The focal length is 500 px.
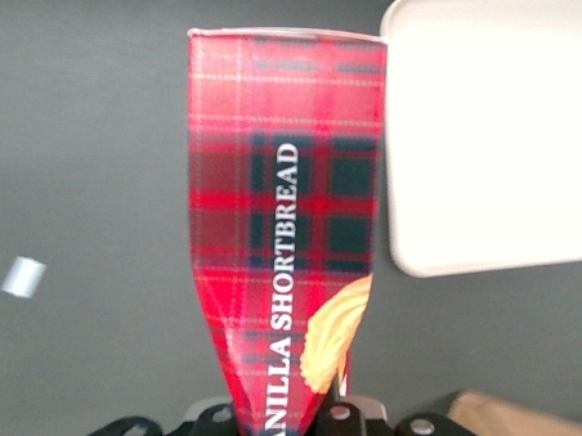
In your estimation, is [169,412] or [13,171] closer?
[13,171]

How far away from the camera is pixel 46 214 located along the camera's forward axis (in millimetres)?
466

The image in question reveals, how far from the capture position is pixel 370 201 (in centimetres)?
9.7

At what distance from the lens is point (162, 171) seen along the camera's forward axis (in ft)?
1.521

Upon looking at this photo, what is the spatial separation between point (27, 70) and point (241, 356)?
0.433 metres

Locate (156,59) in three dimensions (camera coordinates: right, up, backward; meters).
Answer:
(-0.118, 0.140, -0.445)

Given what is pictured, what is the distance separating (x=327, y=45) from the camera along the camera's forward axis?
9.1 cm

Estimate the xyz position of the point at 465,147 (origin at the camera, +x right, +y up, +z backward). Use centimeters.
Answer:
(16.8, 6.8, -47.0)

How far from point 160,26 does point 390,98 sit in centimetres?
21.5

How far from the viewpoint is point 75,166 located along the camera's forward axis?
46.0 centimetres

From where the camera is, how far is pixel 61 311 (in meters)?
0.484

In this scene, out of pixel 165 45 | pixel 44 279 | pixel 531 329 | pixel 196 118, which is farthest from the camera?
pixel 531 329

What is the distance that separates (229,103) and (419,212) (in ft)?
1.342

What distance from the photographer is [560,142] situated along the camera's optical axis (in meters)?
0.473

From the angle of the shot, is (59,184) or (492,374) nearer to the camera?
(59,184)

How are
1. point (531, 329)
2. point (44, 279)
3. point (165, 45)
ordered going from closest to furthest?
1. point (165, 45)
2. point (44, 279)
3. point (531, 329)

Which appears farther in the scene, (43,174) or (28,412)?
(28,412)

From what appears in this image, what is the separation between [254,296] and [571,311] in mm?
515

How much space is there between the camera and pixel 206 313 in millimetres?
102

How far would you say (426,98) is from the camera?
0.459 m

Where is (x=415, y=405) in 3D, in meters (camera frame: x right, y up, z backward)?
(0.131, -0.197, -0.518)

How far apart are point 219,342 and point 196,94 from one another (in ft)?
0.162

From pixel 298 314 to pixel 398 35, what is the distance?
40.6 cm
